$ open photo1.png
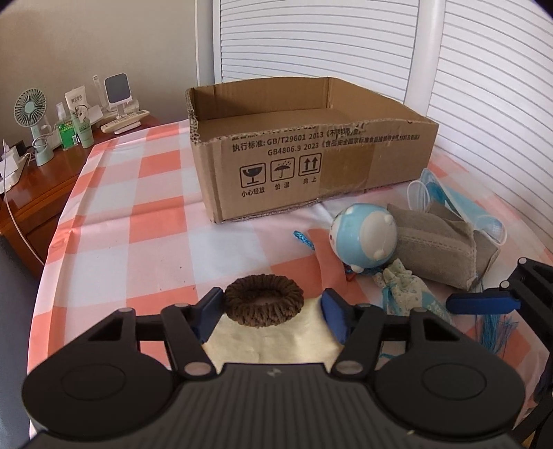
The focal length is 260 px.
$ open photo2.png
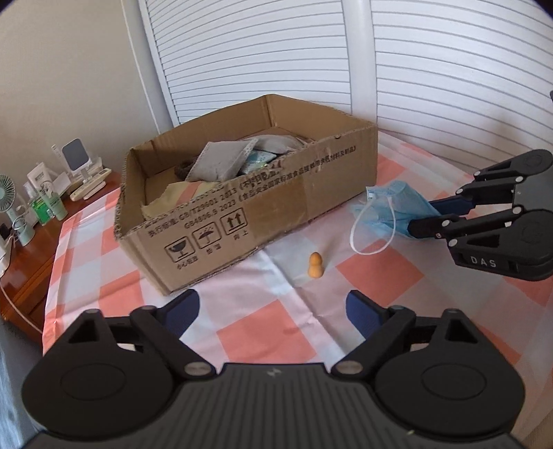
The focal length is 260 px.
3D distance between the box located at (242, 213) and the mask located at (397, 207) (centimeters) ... 12.8
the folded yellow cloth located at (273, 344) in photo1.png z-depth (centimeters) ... 12.7
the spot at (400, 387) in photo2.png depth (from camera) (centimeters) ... 4.7
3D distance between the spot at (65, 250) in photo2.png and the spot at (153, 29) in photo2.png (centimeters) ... 82.6
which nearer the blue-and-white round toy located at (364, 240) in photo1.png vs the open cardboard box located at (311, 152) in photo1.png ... blue-and-white round toy
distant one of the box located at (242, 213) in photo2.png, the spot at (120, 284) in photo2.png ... spot at (120, 284) in photo2.png
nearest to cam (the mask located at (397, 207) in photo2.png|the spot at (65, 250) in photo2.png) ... mask located at (397, 207) in photo2.png
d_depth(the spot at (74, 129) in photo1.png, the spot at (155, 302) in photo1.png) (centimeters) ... 30.6
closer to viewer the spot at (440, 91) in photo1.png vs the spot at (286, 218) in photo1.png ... spot at (286, 218) in photo1.png
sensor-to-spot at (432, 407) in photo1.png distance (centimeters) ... 3.9
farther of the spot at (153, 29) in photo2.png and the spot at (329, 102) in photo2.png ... spot at (153, 29) in photo2.png
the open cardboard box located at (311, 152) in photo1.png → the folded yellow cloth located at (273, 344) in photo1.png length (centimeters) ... 14.4
